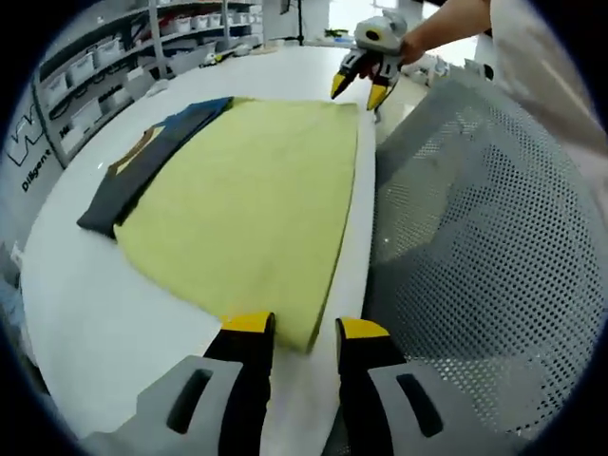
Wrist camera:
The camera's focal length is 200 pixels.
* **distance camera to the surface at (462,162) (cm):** 12
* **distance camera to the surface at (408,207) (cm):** 16
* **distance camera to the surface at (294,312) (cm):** 13
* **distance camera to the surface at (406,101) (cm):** 252
